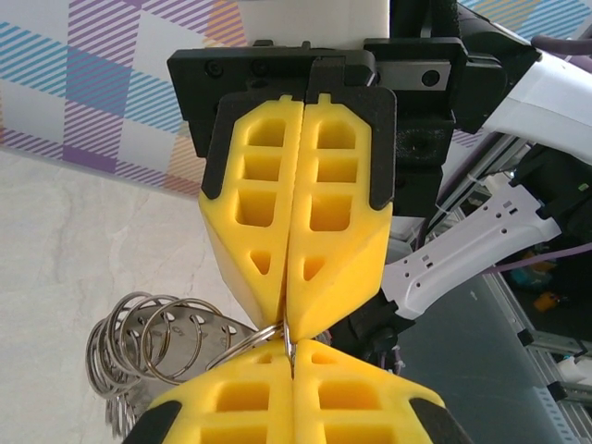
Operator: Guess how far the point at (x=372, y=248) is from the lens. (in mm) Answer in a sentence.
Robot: The point at (x=372, y=248) appears at a camera distance of 88mm.
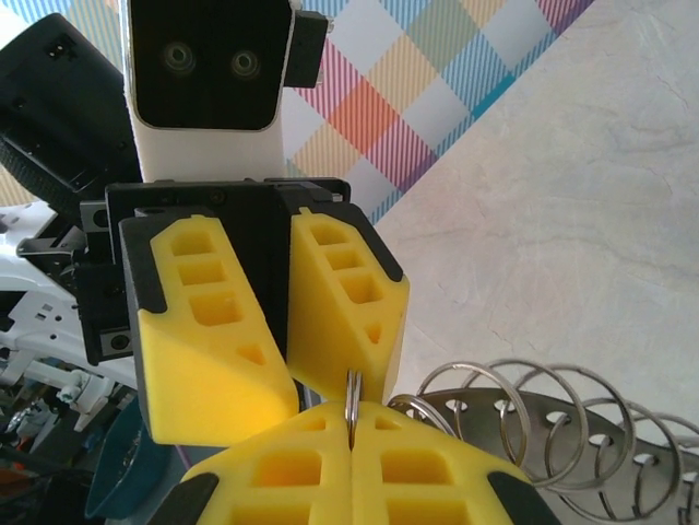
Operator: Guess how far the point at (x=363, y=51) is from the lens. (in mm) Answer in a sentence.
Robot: The point at (x=363, y=51) appears at a camera distance of 645mm.
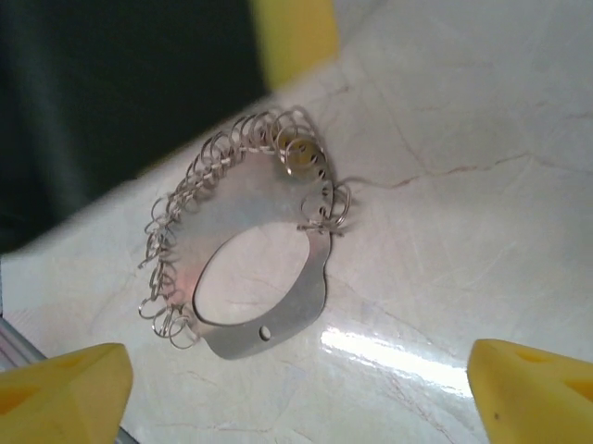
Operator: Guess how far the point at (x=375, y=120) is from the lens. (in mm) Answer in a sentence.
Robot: The point at (x=375, y=120) appears at a camera distance of 165mm.
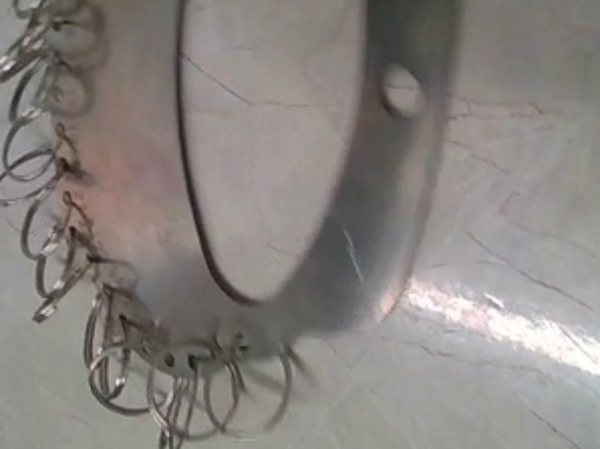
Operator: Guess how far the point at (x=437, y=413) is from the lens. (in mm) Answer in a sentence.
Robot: The point at (x=437, y=413) appears at a camera distance of 158mm.
